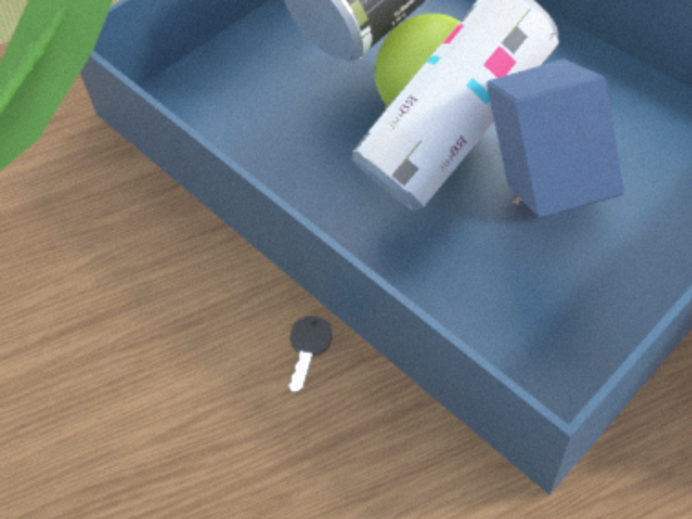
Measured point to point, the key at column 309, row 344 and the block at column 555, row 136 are 18.3 cm apart.
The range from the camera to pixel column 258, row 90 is 63.8 cm.
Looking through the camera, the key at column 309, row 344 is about 52.0 cm away.
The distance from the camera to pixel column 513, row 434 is 45.0 cm.
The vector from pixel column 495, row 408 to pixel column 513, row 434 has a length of 1.7 cm.
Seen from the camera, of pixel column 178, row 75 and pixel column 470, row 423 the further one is pixel column 178, row 75.
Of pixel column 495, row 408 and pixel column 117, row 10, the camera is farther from pixel column 117, row 10.
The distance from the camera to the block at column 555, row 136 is 44.6 cm.
